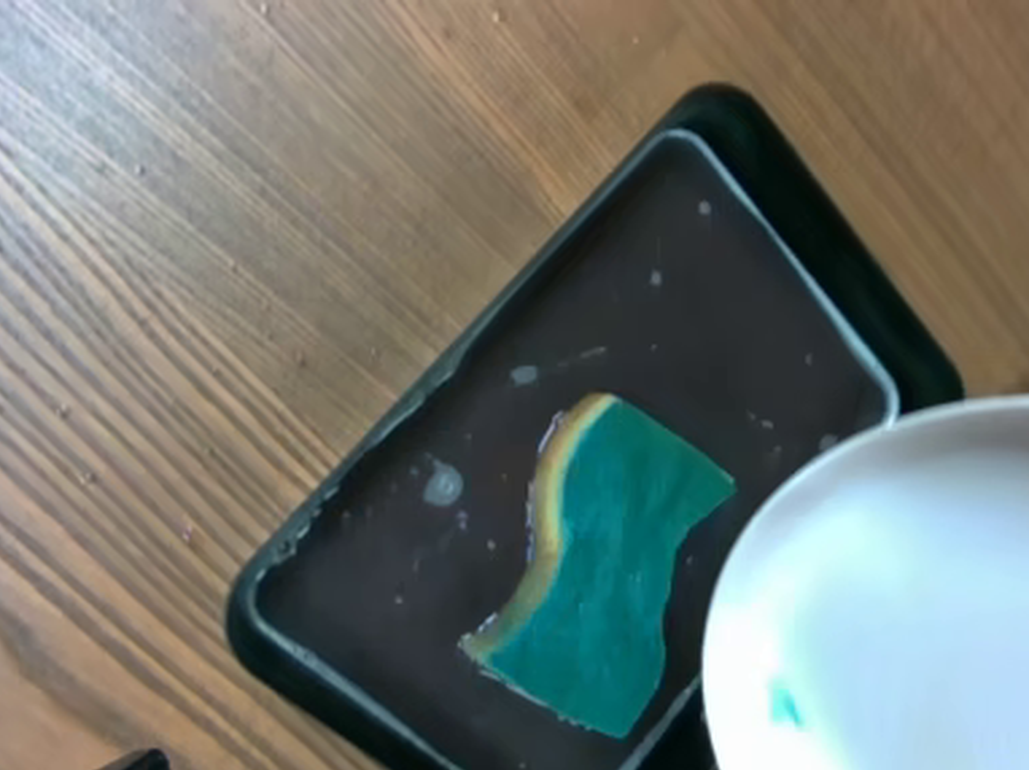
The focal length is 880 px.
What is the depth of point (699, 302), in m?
0.361
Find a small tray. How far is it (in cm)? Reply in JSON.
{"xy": [435, 485], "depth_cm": 32.6}
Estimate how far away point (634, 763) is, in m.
0.371
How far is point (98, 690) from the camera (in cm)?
29.0
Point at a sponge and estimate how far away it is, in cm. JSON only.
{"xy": [602, 564], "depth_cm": 34.7}
